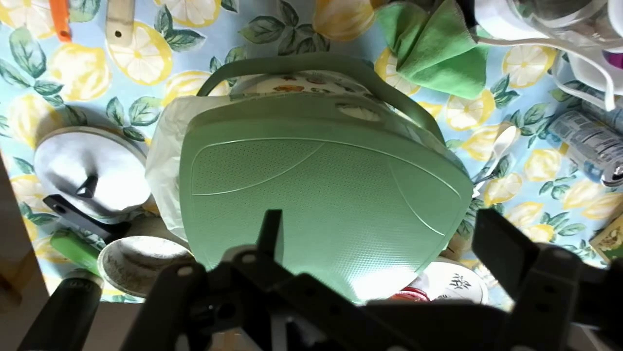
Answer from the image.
Of the two, the surface at (22, 168) and the surface at (244, 44), the one nearest the camera is the surface at (244, 44).
From where the picture was taken, the surface at (296, 128) is about 26.4 centimetres away.
The depth at the surface at (111, 97) is 47.2 centimetres.
